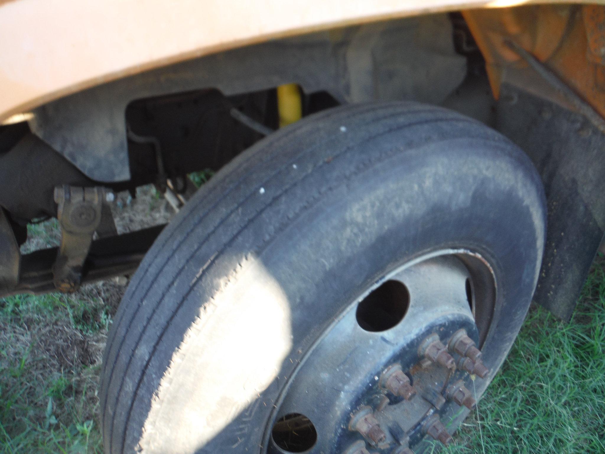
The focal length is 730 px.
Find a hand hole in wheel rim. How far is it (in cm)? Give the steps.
Pixel: (383, 307)
Endpoints: (360, 326), (406, 287)
Apparent size = √((406 − 360)² + (326 − 287)²) = 60 px
Actual size ≈ 9.0 cm
Depth = focal length × actual size / apparent size = 730 × 9.0 / 60 = 109.5 cm
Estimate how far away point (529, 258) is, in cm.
111.2
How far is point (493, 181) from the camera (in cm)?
98.4
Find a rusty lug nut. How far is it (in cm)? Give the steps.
Pixel: (367, 425)
Endpoints: (356, 413), (382, 441)
Apparent size = √((382 − 356)² + (441 − 413)²) = 38 px
Actual size ≈ 5.2 cm
Depth = focal length × actual size / apparent size = 730 × 5.2 / 38 = 99.9 cm
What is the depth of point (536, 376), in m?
1.37
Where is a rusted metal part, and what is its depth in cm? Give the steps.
Pixel: (76, 232)
Endpoints: (65, 291), (83, 188)
Apparent size = √((83 − 65)² + (291 − 188)²) = 105 px
Actual size ≈ 15.1 cm
Depth = focal length × actual size / apparent size = 730 × 15.1 / 105 = 105.0 cm
